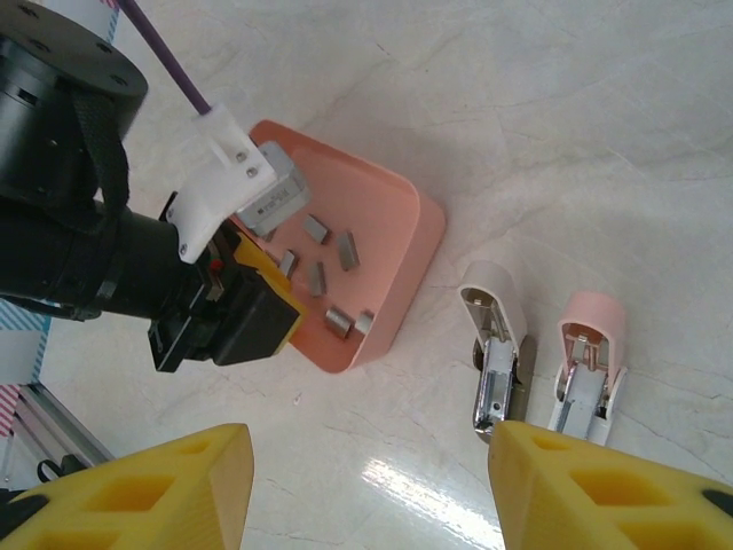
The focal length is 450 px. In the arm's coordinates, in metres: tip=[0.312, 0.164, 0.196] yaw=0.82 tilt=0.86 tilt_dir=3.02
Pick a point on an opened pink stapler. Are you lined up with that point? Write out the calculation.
Opened pink stapler: at (585, 385)
Going straight down, the gripper lands at: (554, 397)
Error right in the picture ≈ 0.016 m
Error up in the picture ≈ 0.006 m
Picture right, in the arm's axes = (cos(yaw), sin(yaw)) = (cos(0.82), sin(0.82)) = (0.682, 0.731)
Picture up, in the arm's axes = (-sin(yaw), cos(yaw)) = (-0.731, 0.682)
Move = error right × picture right + error up × picture up = 0.016 × (0.682, 0.731) + 0.006 × (-0.731, 0.682) = (0.007, 0.016) m
New position = tip + move = (0.312, 0.164) + (0.007, 0.016) = (0.319, 0.180) m
Length of the move = √(0.007² + 0.016²) = 0.017 m
Lined up (within 0.02 m)? 0.017 < 0.02, so yes
